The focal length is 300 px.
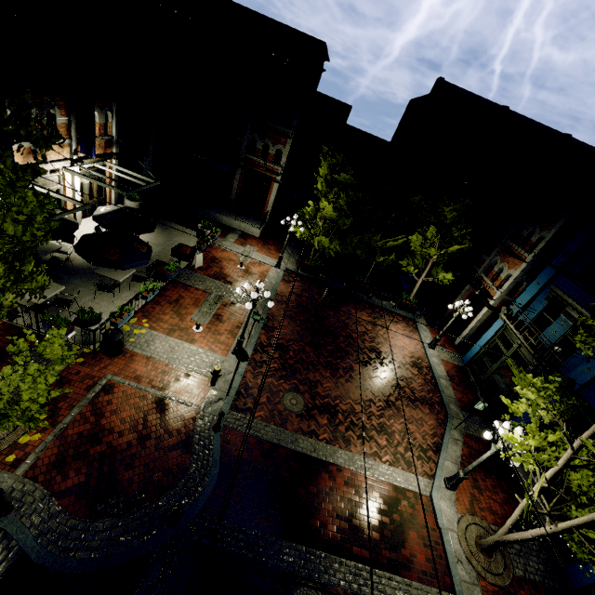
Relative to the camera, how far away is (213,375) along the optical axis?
1048 centimetres

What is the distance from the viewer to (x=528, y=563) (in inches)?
376

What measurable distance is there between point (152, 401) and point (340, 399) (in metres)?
7.26

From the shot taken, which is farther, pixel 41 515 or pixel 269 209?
pixel 269 209

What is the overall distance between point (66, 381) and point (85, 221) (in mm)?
10933

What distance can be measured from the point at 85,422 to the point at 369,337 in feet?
44.1

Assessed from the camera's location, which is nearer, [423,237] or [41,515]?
[41,515]

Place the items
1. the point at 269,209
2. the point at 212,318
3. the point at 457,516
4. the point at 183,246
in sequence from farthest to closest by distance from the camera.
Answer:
the point at 269,209 → the point at 183,246 → the point at 212,318 → the point at 457,516

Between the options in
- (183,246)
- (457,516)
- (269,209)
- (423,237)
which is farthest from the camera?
(269,209)

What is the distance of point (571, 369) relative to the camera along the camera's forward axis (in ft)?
39.8

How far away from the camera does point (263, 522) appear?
26.6 feet

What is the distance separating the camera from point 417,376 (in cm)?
1570

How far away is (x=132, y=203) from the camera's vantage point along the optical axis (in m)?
18.3

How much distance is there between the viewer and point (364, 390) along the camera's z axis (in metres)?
13.5

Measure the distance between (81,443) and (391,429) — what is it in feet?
35.1

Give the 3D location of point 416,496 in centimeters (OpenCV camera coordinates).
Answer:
(407, 685, 1023)

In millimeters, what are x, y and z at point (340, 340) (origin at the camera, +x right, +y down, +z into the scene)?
(2317, 2317, 15945)

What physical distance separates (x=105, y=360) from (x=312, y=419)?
7.69 m

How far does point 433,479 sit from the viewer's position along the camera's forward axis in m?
11.0

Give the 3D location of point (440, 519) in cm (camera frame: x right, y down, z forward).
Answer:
(467, 726, 973)

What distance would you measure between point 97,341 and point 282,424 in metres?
7.16

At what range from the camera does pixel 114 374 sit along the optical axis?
9.95 metres

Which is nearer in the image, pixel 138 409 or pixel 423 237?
pixel 138 409
